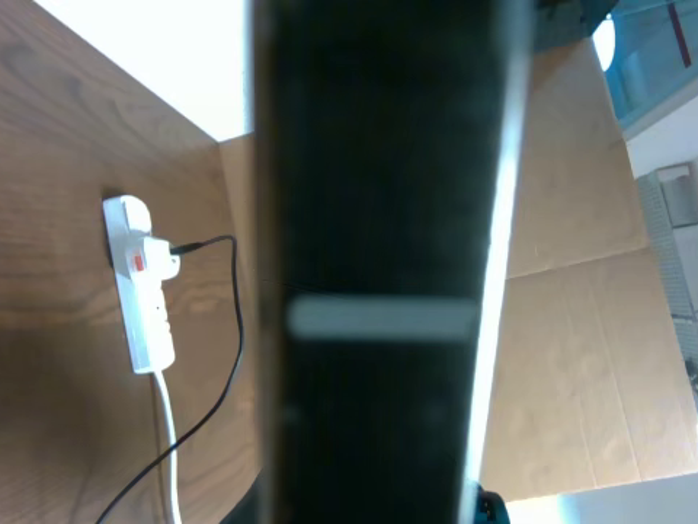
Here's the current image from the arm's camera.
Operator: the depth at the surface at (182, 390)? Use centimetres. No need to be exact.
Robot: Roughly 64 centimetres from the viewpoint.
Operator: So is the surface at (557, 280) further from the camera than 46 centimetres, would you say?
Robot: yes
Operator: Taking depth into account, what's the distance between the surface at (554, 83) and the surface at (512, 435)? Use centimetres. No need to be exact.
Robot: I'd say 66 centimetres.
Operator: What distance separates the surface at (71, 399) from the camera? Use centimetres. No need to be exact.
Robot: Depth: 43 centimetres.
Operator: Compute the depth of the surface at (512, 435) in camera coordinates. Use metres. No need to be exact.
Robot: Roughly 0.87 metres from the viewpoint.
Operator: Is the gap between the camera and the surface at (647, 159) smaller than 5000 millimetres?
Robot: yes
